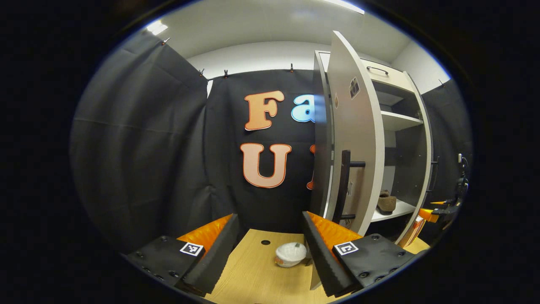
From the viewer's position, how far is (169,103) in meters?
0.549

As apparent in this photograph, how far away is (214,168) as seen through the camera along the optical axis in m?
0.768

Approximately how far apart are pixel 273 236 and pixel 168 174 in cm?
72.6

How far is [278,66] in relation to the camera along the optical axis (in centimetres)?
86.0

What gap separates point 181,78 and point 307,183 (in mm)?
1096

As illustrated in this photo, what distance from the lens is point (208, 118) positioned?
2.588 feet

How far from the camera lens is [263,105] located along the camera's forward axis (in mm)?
776

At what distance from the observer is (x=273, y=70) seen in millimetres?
814

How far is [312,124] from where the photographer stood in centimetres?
72.5

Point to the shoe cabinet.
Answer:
(401,122)

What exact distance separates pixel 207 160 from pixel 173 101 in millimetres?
461

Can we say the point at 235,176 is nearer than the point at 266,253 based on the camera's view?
No

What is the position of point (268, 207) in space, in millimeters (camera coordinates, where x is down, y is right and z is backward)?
(384, -4, -782)

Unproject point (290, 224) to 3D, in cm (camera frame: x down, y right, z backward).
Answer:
(53.1, 14.1, -77.5)

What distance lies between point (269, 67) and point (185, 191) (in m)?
1.147

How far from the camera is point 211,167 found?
2.522 feet
